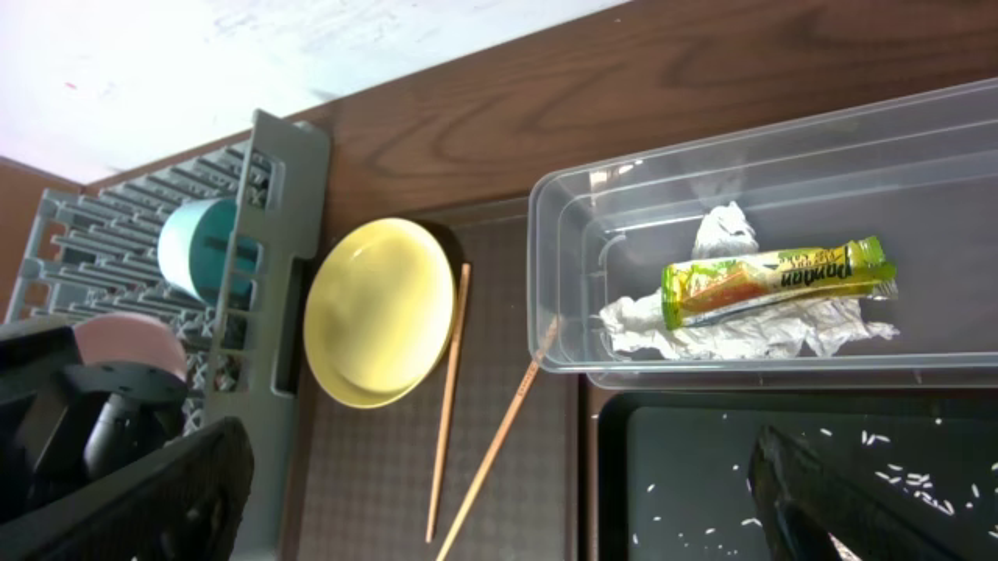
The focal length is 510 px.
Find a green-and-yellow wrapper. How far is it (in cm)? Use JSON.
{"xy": [711, 287], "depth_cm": 33.2}
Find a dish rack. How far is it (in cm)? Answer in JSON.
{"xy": [95, 231], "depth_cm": 76.5}
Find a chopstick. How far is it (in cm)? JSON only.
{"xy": [465, 267], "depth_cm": 46.8}
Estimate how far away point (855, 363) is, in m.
0.283
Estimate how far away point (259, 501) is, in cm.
48.4
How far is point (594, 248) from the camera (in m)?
0.399
